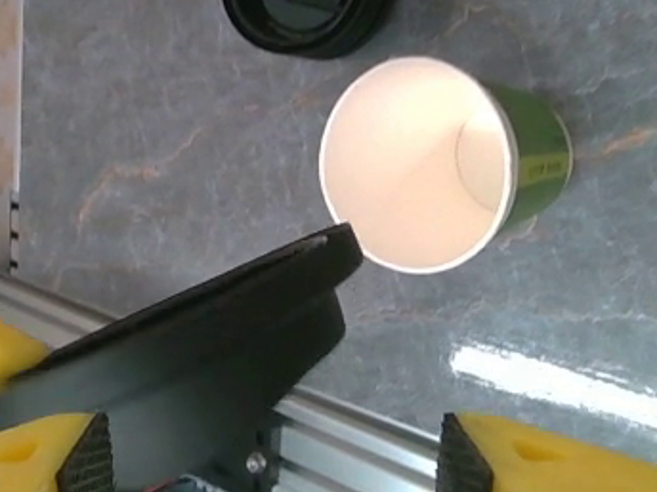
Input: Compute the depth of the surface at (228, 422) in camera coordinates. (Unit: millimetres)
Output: 132 millimetres.
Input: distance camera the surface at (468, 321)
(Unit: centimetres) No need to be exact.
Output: 42 centimetres.
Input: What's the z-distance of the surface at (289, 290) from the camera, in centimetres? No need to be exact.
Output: 13 centimetres.
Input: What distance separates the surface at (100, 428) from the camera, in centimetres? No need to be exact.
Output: 9 centimetres.
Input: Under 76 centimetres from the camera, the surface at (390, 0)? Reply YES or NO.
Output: YES.
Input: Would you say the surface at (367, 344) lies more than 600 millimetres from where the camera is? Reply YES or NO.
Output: NO.
